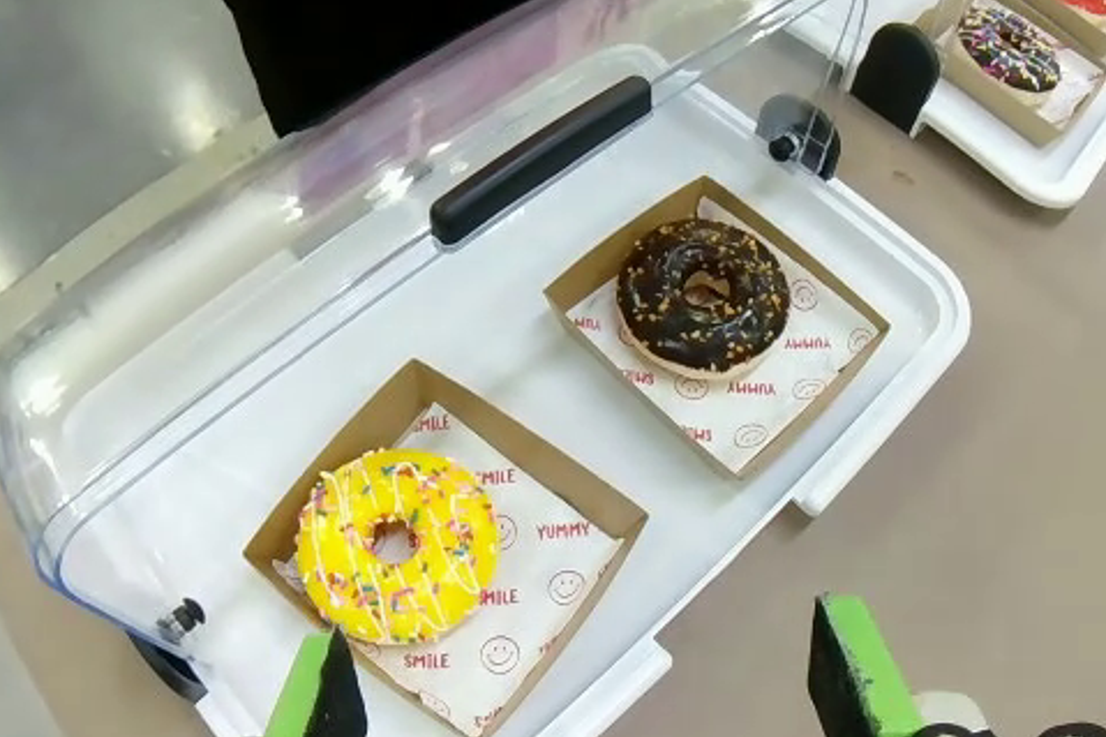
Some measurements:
Toward the chocolate donut near (703,285), the yellow donut near (389,606) must move in the image in this vertical direction: up.
For the cardboard box near (419,386) to get to the chocolate donut near (703,285), it must be dragged across the image to the right.
If the yellow donut near (389,606) were picked up and set down at the chocolate donut near (703,285), it would have traveled across the image to the right.
Vertical direction of the cardboard box near (419,386) from the yellow donut near (389,606) in the frame: up
